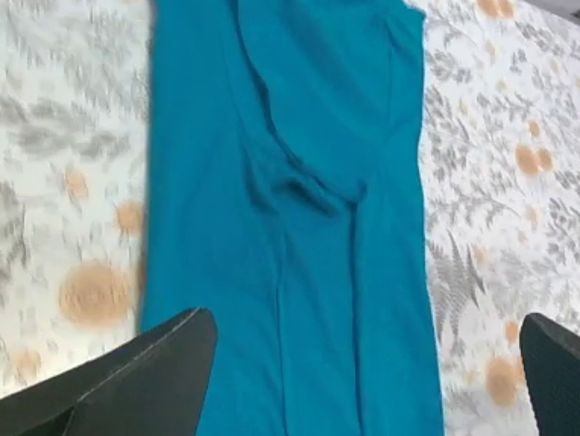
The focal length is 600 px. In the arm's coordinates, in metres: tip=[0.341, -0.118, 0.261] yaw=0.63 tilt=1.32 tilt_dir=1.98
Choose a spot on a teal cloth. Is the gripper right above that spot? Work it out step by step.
Teal cloth: pixel (286, 224)
Going straight down, the gripper lands at: (81, 404)
Gap right in the picture ≈ 0.120 m
Gap up in the picture ≈ 0.137 m
Picture right, in the arm's axes = (cos(yaw), sin(yaw)) = (cos(0.63), sin(0.63)) = (0.808, 0.589)
Picture up, in the arm's axes = (-sin(yaw), cos(yaw)) = (-0.589, 0.808)
Move = gap right × picture right + gap up × picture up = 0.120 × (0.808, 0.589) + 0.137 × (-0.589, 0.808) = (0.016, 0.181) m
New position = tip + move = (0.341, -0.118) + (0.016, 0.181) = (0.357, 0.063) m
Distance to move = √(0.016² + 0.181²) = 0.182 m
Lined up (within 0.02 m)? 0.182 ≥ 0.02, so no
